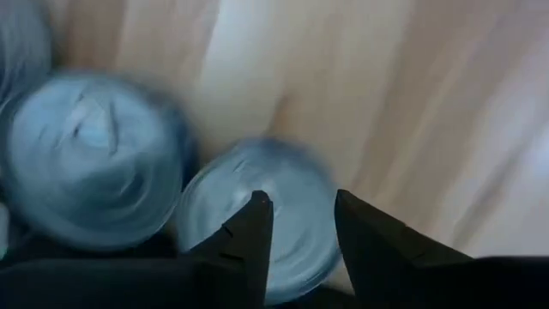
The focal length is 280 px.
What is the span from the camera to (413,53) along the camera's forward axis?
0.132 m

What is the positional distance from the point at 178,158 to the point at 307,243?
80 millimetres

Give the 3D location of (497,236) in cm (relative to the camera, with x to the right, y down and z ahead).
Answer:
(13.1, 4.7, 16.3)

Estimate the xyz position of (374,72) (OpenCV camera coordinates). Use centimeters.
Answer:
(4.8, -4.2, 13.6)

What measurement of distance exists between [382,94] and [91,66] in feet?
0.483

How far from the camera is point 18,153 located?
0.123 m

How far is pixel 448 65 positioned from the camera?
133 mm

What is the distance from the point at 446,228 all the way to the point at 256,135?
12.4 centimetres

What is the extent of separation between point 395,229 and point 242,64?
0.339 ft

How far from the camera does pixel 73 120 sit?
12.1cm

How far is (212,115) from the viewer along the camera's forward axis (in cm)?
14.5

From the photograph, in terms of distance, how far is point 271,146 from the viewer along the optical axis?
150 mm

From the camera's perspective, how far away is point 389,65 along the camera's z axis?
0.134 m

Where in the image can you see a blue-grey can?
(296, 215)

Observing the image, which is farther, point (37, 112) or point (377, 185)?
point (377, 185)

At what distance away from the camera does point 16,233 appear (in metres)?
0.137

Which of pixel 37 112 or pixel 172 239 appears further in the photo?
pixel 172 239
